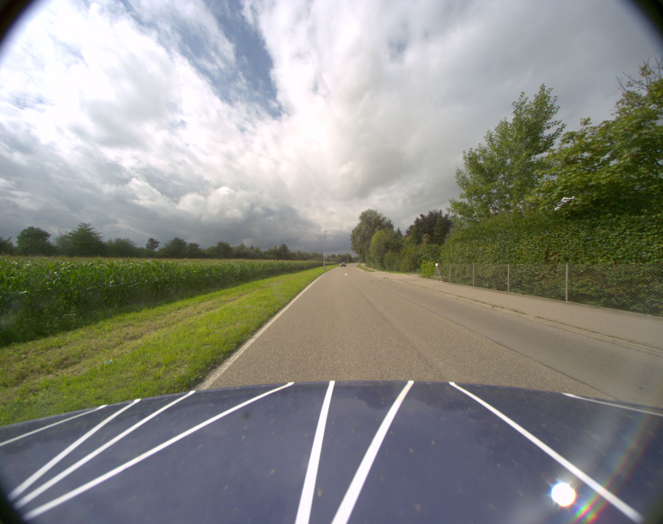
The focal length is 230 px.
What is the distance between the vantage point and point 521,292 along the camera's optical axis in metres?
9.84

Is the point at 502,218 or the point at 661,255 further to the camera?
the point at 502,218

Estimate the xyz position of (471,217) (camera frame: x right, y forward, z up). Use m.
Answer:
(8.10, 13.57, 2.74)

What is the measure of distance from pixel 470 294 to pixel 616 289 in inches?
168

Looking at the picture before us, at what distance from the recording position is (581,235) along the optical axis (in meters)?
7.19

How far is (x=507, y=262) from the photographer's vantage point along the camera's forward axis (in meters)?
10.2

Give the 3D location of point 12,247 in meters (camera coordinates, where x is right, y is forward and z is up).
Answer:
(-82.18, 59.79, 4.47)

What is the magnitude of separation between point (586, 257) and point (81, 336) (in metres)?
14.4

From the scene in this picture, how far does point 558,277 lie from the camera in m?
8.03

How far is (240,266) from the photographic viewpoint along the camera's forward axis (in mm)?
20880

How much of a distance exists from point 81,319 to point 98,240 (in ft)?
322

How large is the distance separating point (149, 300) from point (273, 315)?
770 centimetres

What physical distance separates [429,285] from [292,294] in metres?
8.30

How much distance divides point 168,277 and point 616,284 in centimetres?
1737

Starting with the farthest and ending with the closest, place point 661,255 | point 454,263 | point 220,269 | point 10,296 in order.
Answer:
point 220,269 > point 454,263 > point 10,296 > point 661,255

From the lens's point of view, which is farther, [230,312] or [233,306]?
[233,306]

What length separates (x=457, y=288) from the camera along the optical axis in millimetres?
12325

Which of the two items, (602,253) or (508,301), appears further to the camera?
(508,301)

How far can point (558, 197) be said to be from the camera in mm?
7183

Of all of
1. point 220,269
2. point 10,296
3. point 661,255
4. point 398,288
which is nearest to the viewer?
point 661,255

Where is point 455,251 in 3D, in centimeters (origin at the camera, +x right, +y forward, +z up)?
(758, 1431, 78)

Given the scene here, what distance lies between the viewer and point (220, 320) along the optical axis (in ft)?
22.2

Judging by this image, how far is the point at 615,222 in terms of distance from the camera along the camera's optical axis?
246 inches
